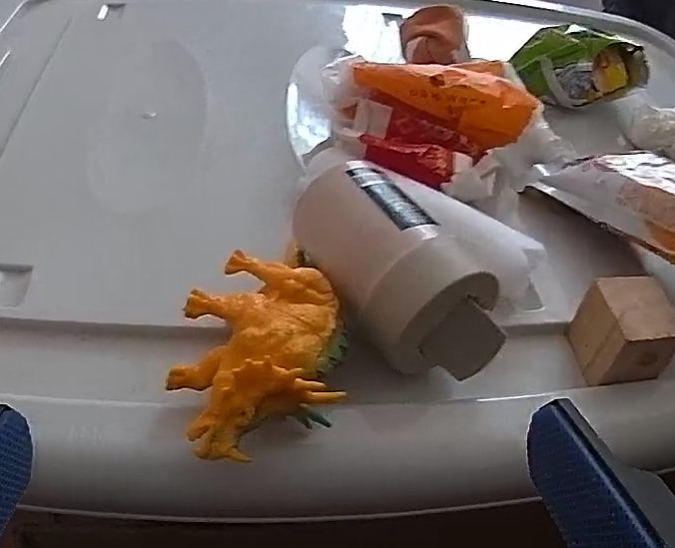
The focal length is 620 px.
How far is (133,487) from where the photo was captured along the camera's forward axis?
0.623 ft

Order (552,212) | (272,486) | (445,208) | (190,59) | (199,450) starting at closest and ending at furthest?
1. (199,450)
2. (272,486)
3. (445,208)
4. (552,212)
5. (190,59)

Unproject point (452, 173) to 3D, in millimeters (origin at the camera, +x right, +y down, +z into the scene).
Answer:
(56, -48, 292)

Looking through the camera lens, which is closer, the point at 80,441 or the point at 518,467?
the point at 80,441

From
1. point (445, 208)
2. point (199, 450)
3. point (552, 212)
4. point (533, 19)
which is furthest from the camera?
point (533, 19)

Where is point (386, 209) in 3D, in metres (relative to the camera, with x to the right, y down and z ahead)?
(0.019, -0.024, 0.228)

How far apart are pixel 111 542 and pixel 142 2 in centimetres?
40.1

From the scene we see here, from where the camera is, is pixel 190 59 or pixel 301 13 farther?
pixel 301 13

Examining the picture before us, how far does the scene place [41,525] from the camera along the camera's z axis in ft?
0.716

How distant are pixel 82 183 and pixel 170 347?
11.3 centimetres

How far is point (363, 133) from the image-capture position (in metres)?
0.306

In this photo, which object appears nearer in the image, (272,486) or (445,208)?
(272,486)

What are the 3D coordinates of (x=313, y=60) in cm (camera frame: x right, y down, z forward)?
(-1.5, -14.7, 40.7)

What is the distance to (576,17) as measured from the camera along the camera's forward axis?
0.536 meters

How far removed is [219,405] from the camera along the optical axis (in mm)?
178

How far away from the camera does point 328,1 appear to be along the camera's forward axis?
19.11 inches

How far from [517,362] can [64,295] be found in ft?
0.628

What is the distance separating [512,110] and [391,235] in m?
0.135

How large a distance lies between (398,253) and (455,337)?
0.038m

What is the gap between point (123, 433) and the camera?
195mm

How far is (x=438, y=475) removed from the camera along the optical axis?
0.208 meters

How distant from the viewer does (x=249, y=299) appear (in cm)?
19.7

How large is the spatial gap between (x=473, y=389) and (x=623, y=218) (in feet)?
0.393
